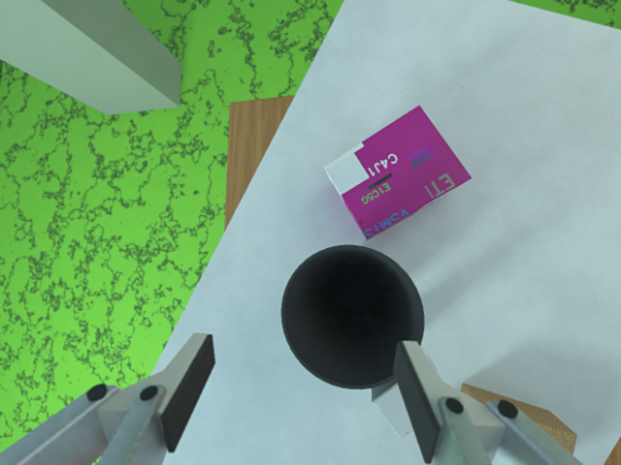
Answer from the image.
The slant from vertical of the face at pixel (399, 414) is 90 degrees.
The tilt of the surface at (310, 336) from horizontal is 84 degrees.
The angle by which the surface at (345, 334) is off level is 82 degrees.
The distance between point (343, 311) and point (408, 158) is 6 inches.
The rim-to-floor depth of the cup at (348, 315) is 5 inches.
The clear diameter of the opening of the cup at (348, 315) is 3 inches.
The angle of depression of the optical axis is 77 degrees.
